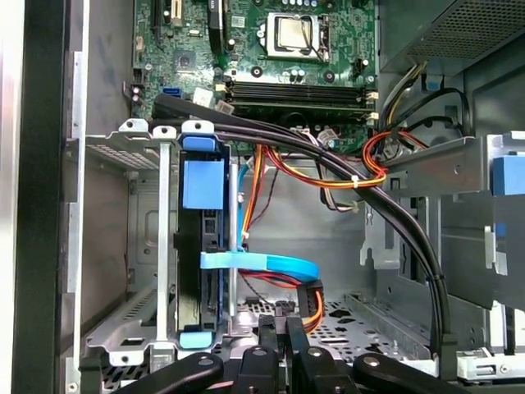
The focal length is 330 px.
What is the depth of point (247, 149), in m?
0.322
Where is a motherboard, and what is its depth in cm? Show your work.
Location: (289, 63)
Opposite edges: (134, 77), (375, 77)
Span in pixels = 375 - 134 = 241 px
True span ≈ 24.1 cm
Distance = focal length * true span / span in pixels = 330 * 24.1 / 241 = 33.0 cm
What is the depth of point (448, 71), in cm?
34.3
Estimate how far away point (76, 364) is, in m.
0.156
